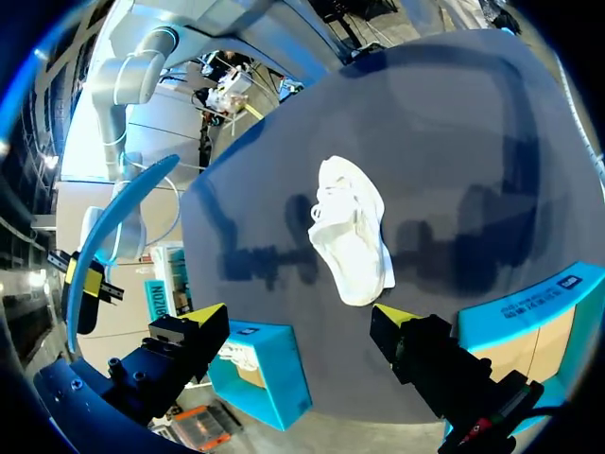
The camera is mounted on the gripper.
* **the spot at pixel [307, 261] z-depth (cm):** 47.2
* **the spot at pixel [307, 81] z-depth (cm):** 74.8
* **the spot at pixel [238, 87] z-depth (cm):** 181.6
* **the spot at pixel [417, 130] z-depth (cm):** 31.7
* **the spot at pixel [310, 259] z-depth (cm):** 46.8
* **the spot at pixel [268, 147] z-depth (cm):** 55.5
